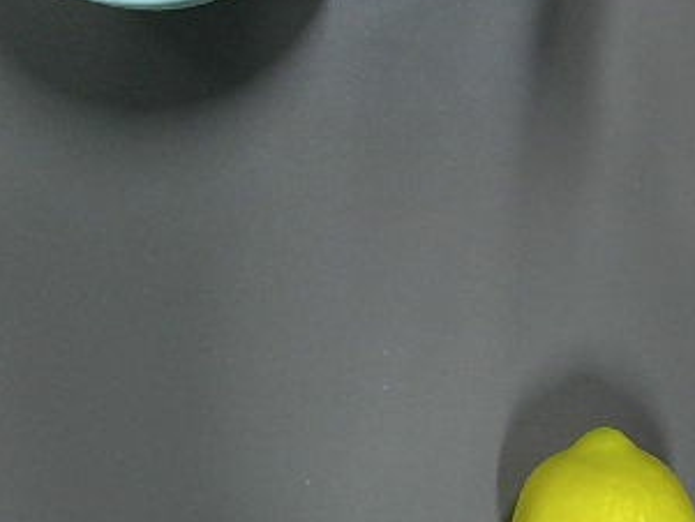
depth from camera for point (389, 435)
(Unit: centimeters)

38.4 cm

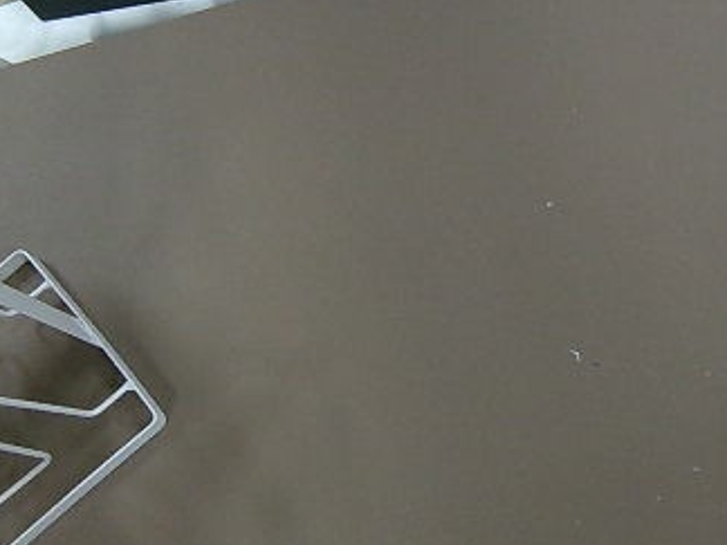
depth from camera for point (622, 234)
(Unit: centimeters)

56.3 cm

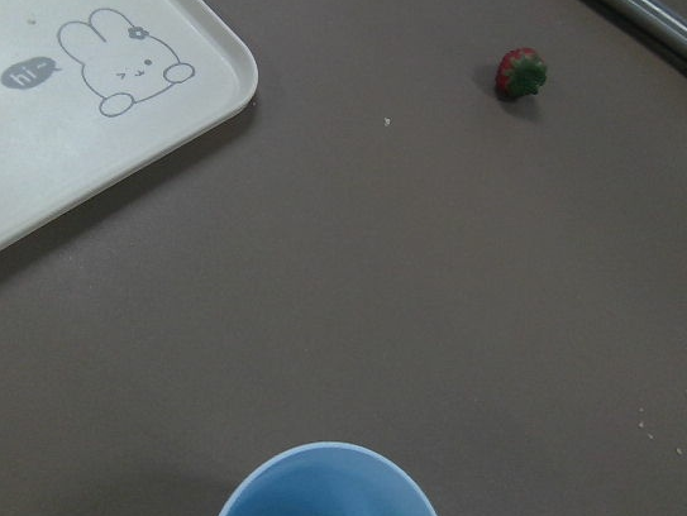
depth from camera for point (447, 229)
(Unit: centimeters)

34.2 cm

